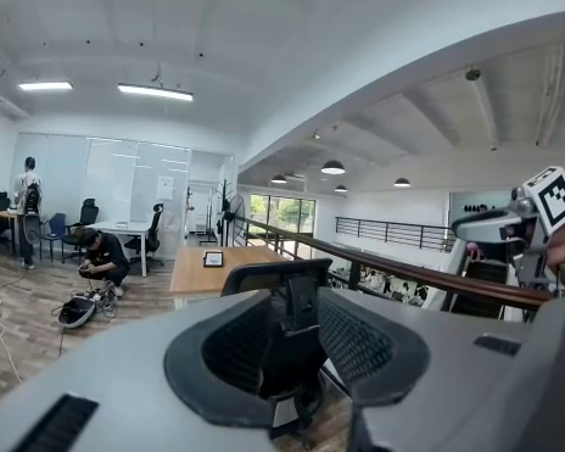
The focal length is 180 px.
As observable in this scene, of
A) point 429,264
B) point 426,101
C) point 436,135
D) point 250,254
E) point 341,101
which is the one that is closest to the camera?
point 341,101

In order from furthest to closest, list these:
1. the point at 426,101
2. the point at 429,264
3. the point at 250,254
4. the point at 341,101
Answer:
1. the point at 429,264
2. the point at 426,101
3. the point at 250,254
4. the point at 341,101

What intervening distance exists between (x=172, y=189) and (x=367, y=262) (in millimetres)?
3756

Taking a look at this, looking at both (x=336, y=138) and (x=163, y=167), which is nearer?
(x=163, y=167)

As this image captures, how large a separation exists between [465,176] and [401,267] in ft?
21.917

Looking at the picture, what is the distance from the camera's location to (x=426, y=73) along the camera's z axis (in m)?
0.716

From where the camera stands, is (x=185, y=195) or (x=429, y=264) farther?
(x=429, y=264)

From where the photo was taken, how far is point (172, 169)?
335.5cm

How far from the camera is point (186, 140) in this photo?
338.0 centimetres

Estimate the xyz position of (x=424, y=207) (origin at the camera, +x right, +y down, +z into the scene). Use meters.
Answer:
(5.240, -0.577, 5.677)

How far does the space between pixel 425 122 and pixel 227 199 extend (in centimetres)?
537.0

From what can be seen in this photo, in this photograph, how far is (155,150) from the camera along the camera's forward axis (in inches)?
122.93

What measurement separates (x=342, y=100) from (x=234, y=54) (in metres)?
2.481

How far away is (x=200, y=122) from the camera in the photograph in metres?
3.434

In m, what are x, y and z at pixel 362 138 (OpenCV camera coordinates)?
(2.383, -2.612, 4.808)

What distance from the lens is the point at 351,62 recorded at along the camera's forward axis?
1.078m

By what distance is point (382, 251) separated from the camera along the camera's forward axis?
6.914m

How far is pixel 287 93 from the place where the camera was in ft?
6.742

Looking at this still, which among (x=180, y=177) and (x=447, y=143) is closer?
(x=180, y=177)

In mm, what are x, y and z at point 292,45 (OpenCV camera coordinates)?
(105, -2530, 1880)

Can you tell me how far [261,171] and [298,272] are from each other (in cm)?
701.9

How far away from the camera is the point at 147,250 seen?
2.845m

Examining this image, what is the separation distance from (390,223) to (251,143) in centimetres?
604.1
